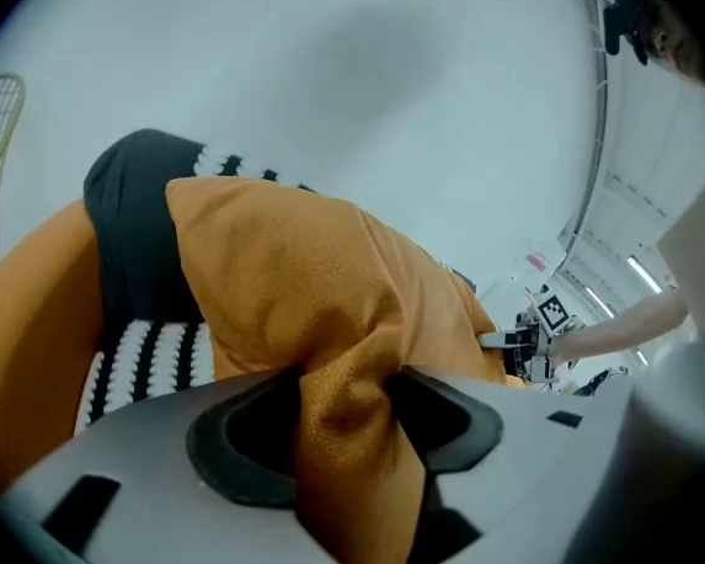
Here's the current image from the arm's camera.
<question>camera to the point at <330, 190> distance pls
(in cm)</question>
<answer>Around 37.9 cm</answer>
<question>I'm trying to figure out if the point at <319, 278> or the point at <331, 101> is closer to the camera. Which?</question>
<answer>The point at <319, 278></answer>
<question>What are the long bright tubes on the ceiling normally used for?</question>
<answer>Lighting the room</answer>
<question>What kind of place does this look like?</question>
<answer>A bright white indoor room</answer>
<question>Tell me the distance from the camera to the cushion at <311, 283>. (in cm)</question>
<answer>Around 8.5 cm</answer>
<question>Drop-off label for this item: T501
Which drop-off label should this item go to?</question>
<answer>The item should go to T501.</answer>
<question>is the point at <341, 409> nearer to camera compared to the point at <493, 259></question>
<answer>Yep</answer>
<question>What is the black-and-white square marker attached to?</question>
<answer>The square marker is on the other gripper, next to the person's arm.</answer>
